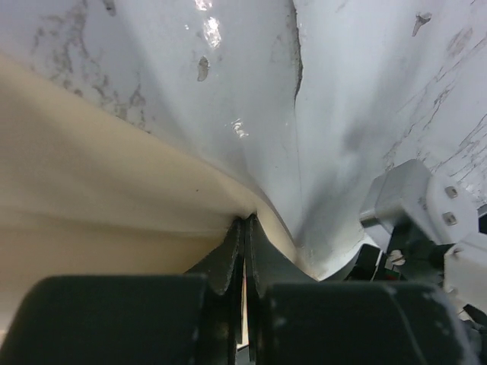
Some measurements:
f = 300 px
Test item: indicate whether the pale yellow-cream cloth t-shirt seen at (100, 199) is located left or right of the gripper. left
How far is the pale yellow-cream cloth t-shirt from where the picture was taken, in m? Round it. Leave out the unit. 0.10
